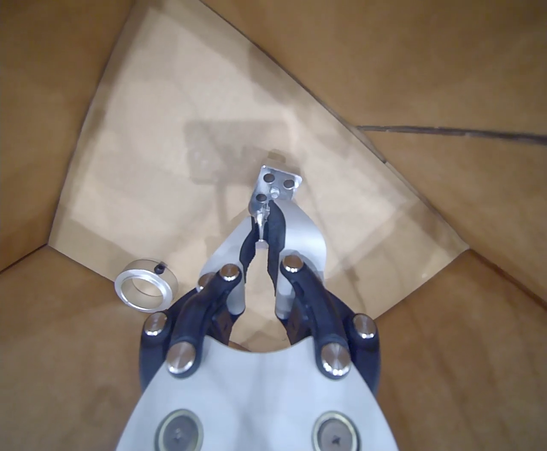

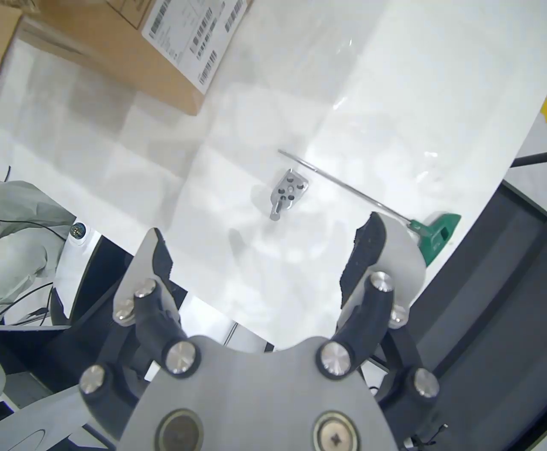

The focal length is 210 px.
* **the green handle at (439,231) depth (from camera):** 0.183 m
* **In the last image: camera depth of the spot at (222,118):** 0.223 m
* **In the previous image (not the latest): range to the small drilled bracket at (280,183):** 0.129 m
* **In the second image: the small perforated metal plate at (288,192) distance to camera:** 0.207 m
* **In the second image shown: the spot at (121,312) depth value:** 0.077 m
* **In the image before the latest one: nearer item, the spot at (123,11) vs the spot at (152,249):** the spot at (123,11)
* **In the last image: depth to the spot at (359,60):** 0.190 m
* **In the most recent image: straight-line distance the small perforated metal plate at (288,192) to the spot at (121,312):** 0.164 m
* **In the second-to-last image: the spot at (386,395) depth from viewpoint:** 0.149 m
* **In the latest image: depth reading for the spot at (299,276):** 0.231 m
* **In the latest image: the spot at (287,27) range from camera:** 0.197 m
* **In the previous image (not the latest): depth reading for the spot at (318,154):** 0.133 m
